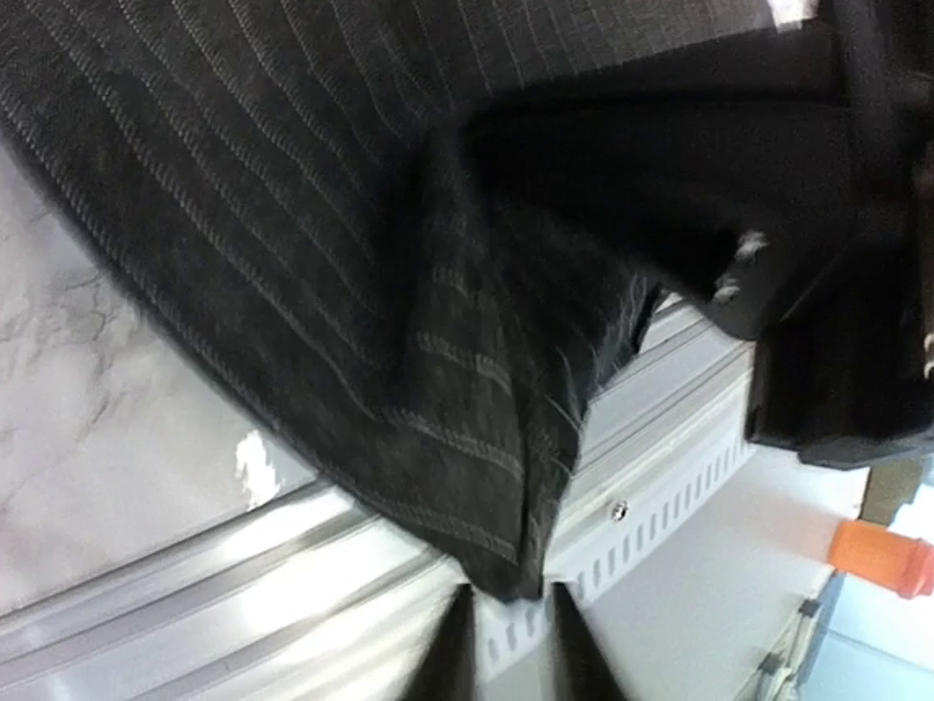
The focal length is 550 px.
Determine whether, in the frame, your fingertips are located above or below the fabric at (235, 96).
In the frame, the fingertips are below the fabric at (235, 96).
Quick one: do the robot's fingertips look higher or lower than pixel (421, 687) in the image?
In the image, the robot's fingertips appear higher than pixel (421, 687).
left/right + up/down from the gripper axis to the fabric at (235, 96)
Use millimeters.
You'd move 62 millimeters to the left and 88 millimeters up.
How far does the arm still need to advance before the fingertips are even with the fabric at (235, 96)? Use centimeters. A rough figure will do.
5 centimeters or so.
